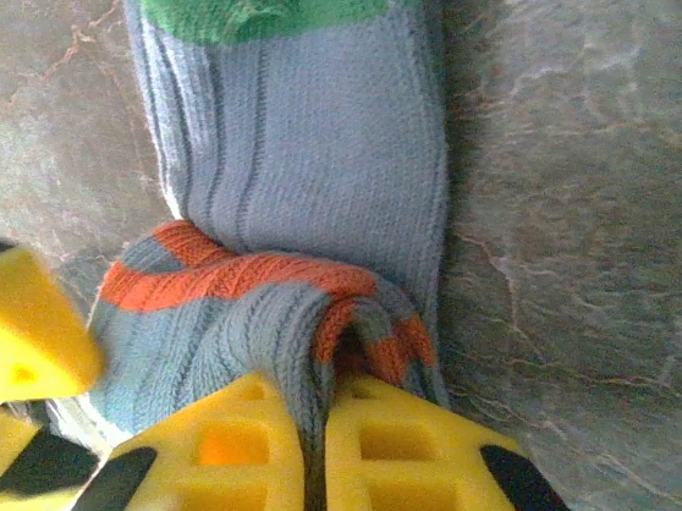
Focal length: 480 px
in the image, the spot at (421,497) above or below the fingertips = below
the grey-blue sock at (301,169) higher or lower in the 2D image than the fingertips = higher
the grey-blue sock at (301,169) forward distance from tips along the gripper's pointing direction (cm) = 2.2
